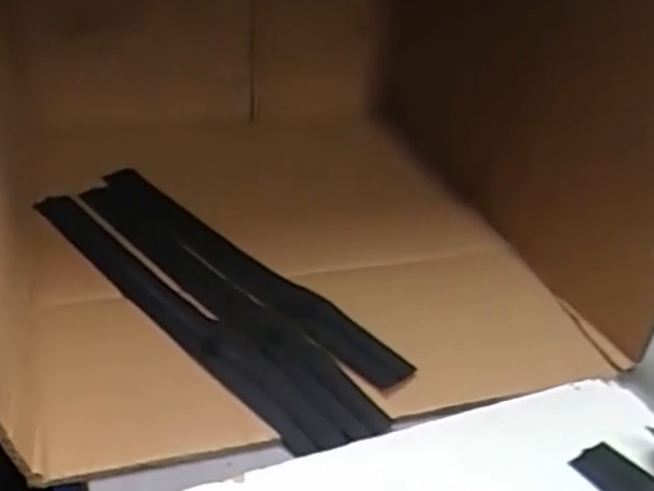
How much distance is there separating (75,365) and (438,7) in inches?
25.51

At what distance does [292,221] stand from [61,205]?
223 millimetres

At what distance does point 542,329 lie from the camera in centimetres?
52.6

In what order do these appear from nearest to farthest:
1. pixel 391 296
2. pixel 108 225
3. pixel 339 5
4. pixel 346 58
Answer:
1. pixel 391 296
2. pixel 108 225
3. pixel 339 5
4. pixel 346 58

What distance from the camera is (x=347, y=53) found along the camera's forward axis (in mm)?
1062

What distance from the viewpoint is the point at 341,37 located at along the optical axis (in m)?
1.02

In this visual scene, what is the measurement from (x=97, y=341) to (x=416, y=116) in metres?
0.92

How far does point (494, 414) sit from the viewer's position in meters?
0.48

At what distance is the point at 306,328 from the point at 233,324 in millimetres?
50

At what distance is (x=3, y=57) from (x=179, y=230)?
0.24 metres

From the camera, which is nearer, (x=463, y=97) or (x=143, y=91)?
(x=143, y=91)

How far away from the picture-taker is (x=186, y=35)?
0.73 metres

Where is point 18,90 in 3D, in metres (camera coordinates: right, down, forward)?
(-0.285, -0.143, 0.734)

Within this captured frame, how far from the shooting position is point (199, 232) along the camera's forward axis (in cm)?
62.7

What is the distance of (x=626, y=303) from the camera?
54.4 centimetres

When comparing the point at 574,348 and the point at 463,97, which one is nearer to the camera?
the point at 574,348

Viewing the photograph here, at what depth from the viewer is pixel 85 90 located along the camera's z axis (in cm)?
76.5

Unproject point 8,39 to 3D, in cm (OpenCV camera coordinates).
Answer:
(-27.7, -17.9, 68.9)

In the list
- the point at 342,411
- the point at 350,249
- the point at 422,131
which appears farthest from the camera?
the point at 422,131

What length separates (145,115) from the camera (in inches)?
30.70

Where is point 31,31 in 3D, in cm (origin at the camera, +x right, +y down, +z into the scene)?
(-25.8, -18.7, 69.3)

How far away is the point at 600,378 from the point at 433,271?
0.14 meters

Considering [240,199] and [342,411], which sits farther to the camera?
[240,199]
